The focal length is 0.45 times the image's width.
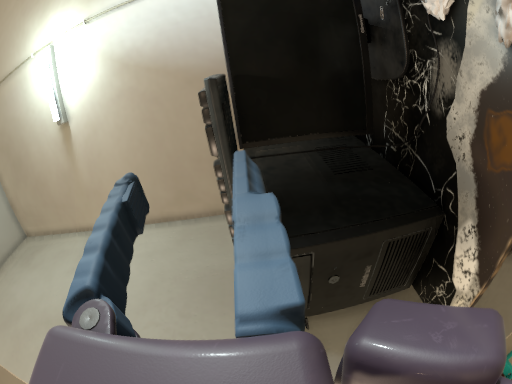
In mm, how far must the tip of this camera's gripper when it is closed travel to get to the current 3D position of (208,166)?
599

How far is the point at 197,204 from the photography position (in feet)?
2.736

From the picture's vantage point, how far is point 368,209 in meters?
0.326

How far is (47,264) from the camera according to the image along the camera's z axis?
0.654 m

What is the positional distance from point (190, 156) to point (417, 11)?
73.4 cm

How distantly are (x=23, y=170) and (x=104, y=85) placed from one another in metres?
0.660

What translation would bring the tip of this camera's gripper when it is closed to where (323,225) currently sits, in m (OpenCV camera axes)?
(0.112, 0.065, 0.120)

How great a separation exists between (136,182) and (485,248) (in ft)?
1.400

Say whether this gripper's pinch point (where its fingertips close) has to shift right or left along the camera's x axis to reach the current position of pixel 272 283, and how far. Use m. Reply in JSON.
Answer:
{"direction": "right", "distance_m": 0.022}

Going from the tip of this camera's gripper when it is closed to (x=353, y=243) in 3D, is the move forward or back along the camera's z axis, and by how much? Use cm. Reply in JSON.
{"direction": "forward", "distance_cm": 9.9}

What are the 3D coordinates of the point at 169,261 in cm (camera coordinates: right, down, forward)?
(-26.6, 21.4, 65.2)

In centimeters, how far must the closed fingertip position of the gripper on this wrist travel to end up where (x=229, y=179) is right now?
6.2

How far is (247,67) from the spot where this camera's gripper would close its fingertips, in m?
0.262

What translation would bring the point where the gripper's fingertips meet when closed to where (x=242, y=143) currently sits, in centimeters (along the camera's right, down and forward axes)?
(-0.8, -7.2, 22.5)

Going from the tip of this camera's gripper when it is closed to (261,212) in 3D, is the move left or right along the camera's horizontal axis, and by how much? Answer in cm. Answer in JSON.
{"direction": "right", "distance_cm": 1.9}

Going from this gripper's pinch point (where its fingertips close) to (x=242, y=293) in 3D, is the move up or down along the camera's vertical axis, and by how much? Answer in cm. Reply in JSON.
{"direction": "down", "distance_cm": 5.0}

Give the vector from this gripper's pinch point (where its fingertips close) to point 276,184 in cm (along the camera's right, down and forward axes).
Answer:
(5.4, 0.4, 22.7)

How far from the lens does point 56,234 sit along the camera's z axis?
86.2 centimetres

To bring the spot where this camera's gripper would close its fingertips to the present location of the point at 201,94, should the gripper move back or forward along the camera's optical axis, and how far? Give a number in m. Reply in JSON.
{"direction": "forward", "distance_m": 0.022}

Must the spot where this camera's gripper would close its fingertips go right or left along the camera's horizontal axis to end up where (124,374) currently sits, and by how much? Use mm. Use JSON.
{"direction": "left", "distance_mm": 18}
